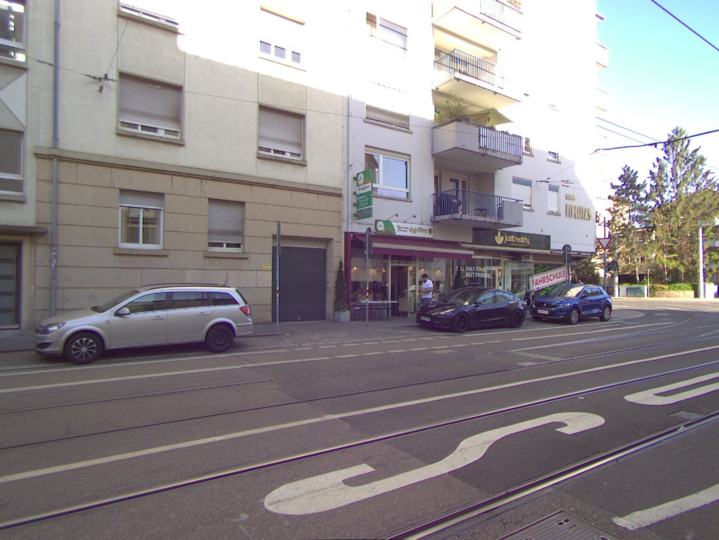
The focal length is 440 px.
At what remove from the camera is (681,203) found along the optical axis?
6209cm

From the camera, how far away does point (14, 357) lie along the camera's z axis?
890 cm

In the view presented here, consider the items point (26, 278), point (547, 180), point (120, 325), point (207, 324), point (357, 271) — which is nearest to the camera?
point (120, 325)

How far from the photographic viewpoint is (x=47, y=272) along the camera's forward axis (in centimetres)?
1166

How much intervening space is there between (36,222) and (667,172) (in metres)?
66.4

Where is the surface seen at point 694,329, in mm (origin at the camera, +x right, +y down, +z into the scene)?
(10374, 1767, 13642)

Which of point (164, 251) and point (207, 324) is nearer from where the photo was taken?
point (207, 324)

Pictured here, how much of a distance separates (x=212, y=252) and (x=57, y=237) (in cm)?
405

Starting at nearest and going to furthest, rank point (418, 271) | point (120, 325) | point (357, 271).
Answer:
point (120, 325)
point (357, 271)
point (418, 271)

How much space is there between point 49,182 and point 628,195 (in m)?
65.7

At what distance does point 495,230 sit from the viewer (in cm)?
2149

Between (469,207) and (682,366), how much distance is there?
15.2 m

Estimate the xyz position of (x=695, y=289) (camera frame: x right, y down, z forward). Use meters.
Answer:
(39.91, 2.16, 52.34)

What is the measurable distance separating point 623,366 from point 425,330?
7.02 meters

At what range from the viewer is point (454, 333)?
520 inches

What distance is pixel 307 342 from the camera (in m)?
11.6

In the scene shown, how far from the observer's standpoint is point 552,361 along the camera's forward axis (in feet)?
26.9

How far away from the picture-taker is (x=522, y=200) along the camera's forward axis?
22.8 meters

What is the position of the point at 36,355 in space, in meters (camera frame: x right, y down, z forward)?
(-6.65, 1.69, 9.10)

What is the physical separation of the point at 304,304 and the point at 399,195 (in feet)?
19.3

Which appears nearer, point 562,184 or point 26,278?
point 26,278

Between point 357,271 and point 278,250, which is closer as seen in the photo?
point 278,250

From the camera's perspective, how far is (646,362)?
8042 millimetres
